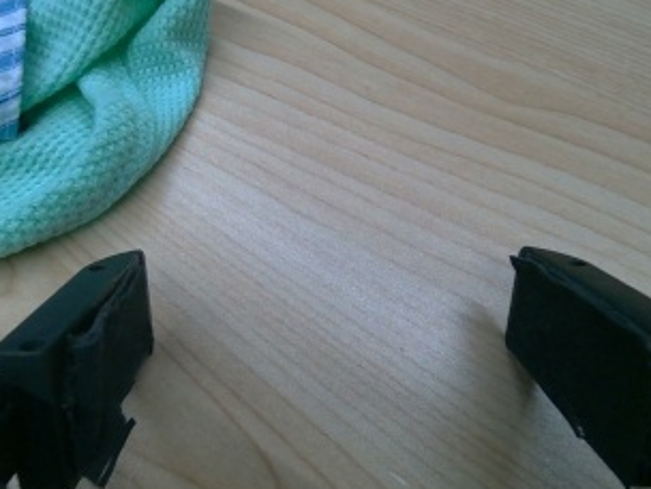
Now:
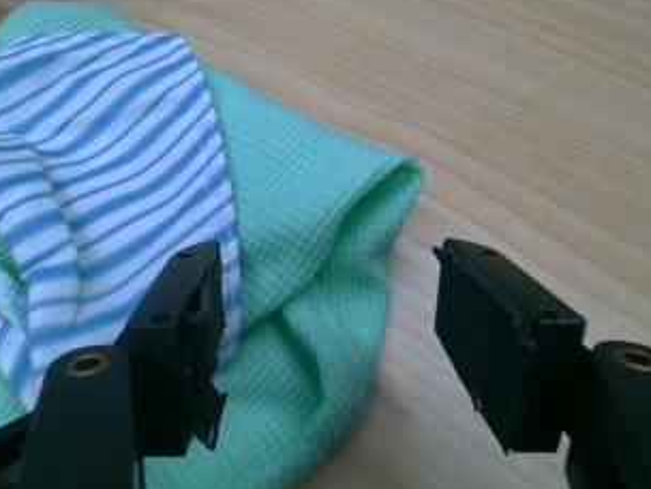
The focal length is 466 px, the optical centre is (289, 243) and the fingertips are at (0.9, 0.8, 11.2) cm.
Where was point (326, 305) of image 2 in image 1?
[130, 84]
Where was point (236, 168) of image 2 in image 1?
out of view
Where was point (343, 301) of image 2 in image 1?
[151, 84]
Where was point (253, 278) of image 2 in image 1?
[42, 50]
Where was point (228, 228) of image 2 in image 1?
[15, 0]
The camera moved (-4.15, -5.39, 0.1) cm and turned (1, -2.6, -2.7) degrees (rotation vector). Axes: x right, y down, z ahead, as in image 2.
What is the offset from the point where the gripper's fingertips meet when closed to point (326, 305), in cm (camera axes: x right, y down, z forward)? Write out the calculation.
Match in image 1: (130, 84)
Lens distortion: small
With the camera's turn undone = (130, 84) rotated by (-1, 2.6, 2.7) degrees = (161, 88)
Shift in y = 88 - 305 = -217 px
Pixels from centre = 88 - 243 = -155 px
Depth = (focal length * move down - pixels from centre * move ahead) / shift = (466 * (-5.39) - (-155) * 0.1) / (-217) = (-2511.74 - (-15.5)) / (-217) = -2496.24 / (-217) = 11.5 cm
Right of the camera = (x - centre x) * depth / focal length = (326 - 289) * 11.5 / 466 = 0.9 cm
Down from the camera = (y - centre y) * depth / focal length = (305 - 243) * 11.5 / 466 = 1.5 cm
Offset = (right, down, depth) - fingertips = (0.9, 1.5, 11.5) - (0.9, 0.8, 11.2) = (0.0, 0.7, 0.3) cm
Would the fingertips close on that exact spot? yes
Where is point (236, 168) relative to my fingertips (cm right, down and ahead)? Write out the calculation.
Match in image 1: out of view, so can't triangulate
Estimated depth: about 12.4 cm
Right of the camera = (x - centre x) * depth / focal length = (236 - 289) * 12.4 / 466 = -1.4 cm
Down from the camera = (y - centre y) * depth / focal length = (168 - 243) * 12.4 / 466 = -2.0 cm
Offset = (right, down, depth) - fingertips = (-1.4, -2.0, 12.4) - (0.9, 0.8, 11.2) = (-2.3, -2.8, 1.2) cm
Would the fingertips close on that exact spot? no
